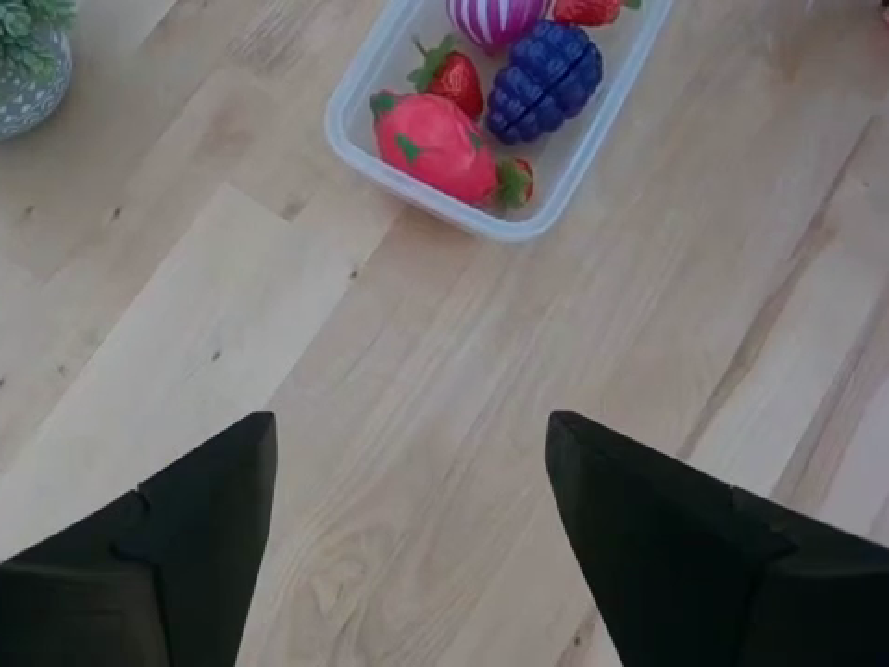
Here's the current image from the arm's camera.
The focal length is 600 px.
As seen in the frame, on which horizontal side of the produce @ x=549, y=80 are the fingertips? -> Left
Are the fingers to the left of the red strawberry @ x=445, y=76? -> Yes
